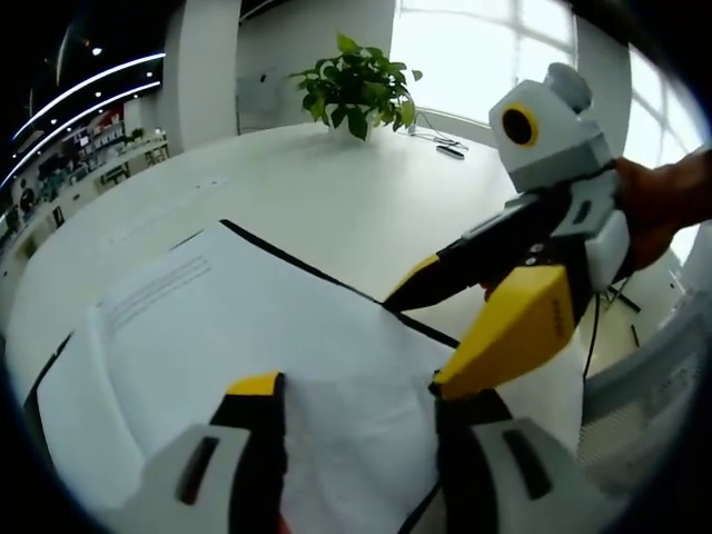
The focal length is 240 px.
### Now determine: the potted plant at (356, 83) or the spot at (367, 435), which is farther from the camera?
the potted plant at (356, 83)

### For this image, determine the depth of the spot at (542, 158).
3.7 inches

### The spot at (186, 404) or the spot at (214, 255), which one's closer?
the spot at (186, 404)

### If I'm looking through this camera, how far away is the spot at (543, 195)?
4.1 inches

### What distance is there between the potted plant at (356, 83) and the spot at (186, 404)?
29.1 inches

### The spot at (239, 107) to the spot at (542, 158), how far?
146.4 inches

